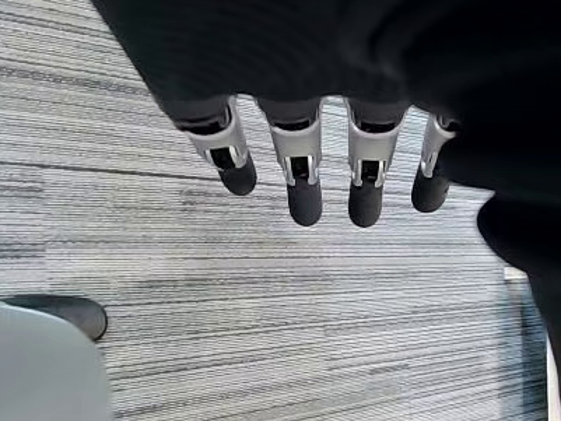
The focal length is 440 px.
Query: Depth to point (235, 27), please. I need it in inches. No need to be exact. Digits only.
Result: 3
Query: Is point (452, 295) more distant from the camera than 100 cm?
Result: No.
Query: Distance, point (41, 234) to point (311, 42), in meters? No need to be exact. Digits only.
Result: 0.52
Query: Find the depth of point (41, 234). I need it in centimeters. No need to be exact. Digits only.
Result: 52
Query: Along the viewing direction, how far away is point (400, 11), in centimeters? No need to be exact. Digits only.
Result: 6
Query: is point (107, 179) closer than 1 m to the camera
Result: Yes.
